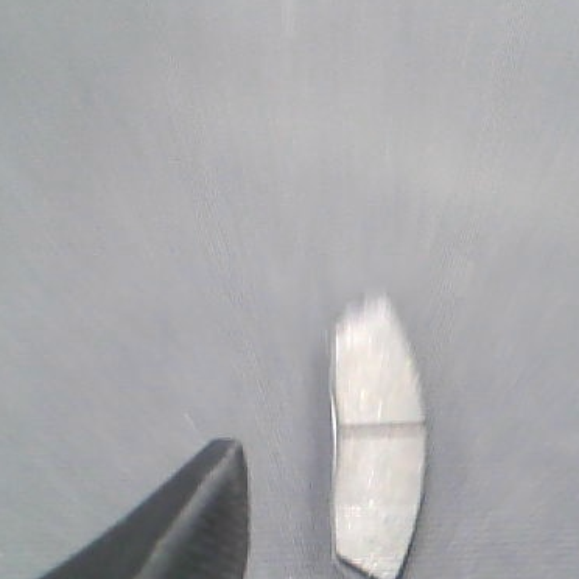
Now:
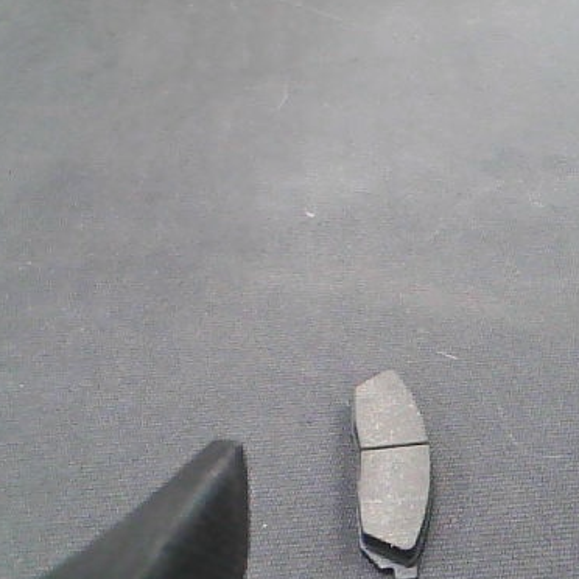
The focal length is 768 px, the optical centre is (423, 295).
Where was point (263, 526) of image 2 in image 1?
hidden
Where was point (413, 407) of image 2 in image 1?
[410, 366]
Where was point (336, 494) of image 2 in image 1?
[306, 473]
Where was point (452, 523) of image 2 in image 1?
[445, 525]
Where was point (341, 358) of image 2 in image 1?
[322, 272]
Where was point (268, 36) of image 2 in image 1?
out of view
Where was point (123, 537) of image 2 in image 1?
on the gripper
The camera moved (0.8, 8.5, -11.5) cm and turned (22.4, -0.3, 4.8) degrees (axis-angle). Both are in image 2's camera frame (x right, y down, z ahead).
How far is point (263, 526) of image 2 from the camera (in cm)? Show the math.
Match in image 1: hidden, so can't triangulate
Estimated depth ≈ 34.6 cm
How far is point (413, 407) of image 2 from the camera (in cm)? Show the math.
Match in image 1: (410, 366)
Lens distortion: small
Corrected for the turn = (410, 366) rotated by (-22.4, 0.3, -4.8) degrees = (433, 698)
Shift in y = 698 - 407 = 291 px
Pixels from centre = 698 - 295 = 403 px
Depth = (focal length × move down - pixels from centre × move ahead) / shift = (768 × 8.5 - 403 × (-11.5)) / 291 = (6528 - (-4634.5)) / 291 = 11162.5 / 291 = 38.4 cm
